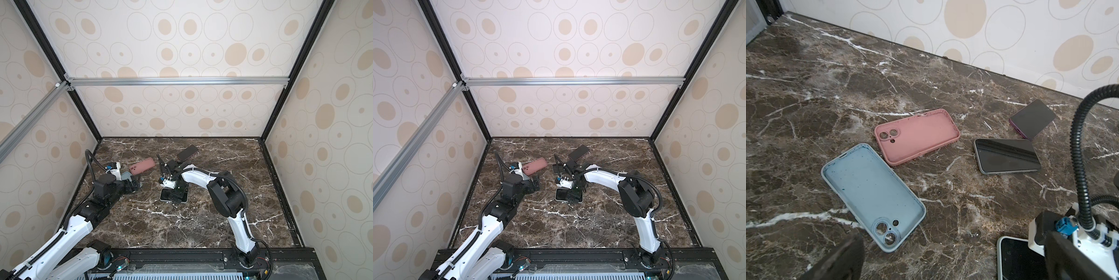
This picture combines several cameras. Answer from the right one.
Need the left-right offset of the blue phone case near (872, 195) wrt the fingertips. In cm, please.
Left 11.7 cm.
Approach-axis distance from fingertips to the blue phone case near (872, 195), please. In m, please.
~0.144 m.
